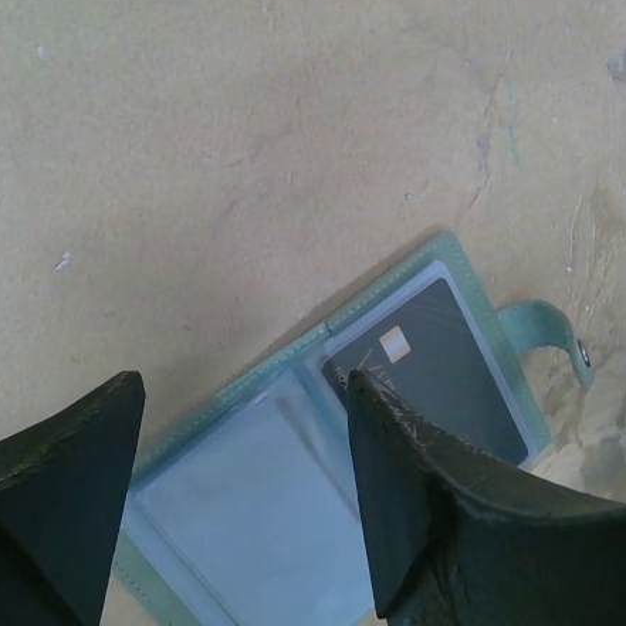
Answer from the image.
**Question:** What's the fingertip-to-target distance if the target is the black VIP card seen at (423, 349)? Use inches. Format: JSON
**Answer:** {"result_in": 2.9}

